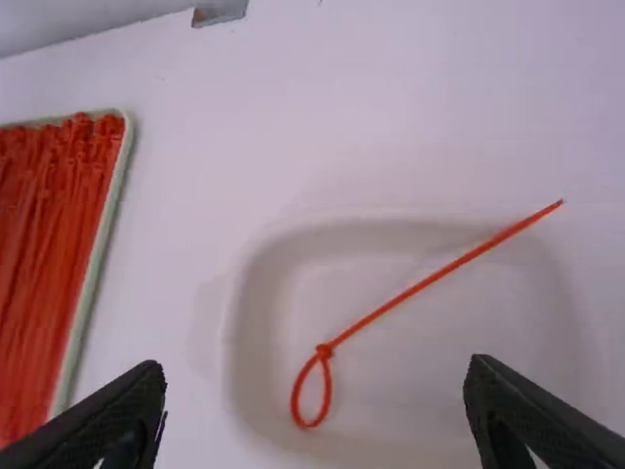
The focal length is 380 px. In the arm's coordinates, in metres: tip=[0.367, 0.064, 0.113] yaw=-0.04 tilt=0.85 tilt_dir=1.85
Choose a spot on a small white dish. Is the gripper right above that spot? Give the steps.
Small white dish: pixel (274, 283)
Where the gripper would land: (402, 375)
Error right in the image ≈ -0.076 m
Error up in the image ≈ 0.059 m
Image right, in the arm's axes = (cos(yaw), sin(yaw)) = (cos(-0.04), sin(-0.04)) = (0.999, -0.040)
Image up, in the arm's axes = (-sin(yaw), cos(yaw)) = (0.040, 0.999)
Move = error right × image right + error up × image up = -0.076 × (0.999, -0.040) + 0.059 × (0.040, 0.999) = (-0.074, 0.062) m
Goal = tip + move = (0.367, 0.064) + (-0.074, 0.062) = (0.293, 0.126) m
Length of the move = √((-0.074)² + 0.062²) = 0.097 m
Lined up (within 0.02 m)? 0.097 ≥ 0.02, so no
